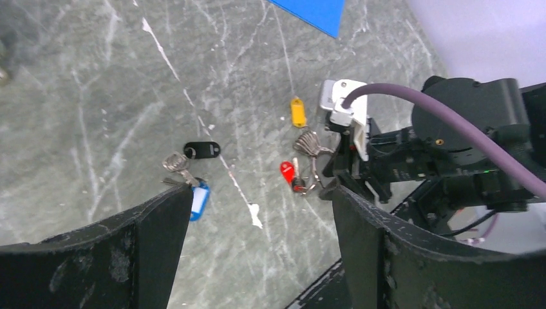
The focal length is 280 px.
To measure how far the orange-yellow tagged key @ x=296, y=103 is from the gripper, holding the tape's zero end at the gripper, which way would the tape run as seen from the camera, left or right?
Right.
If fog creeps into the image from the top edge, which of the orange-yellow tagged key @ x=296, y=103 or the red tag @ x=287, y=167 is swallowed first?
The orange-yellow tagged key.
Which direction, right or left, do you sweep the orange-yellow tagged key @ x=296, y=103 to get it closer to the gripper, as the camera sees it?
Left.
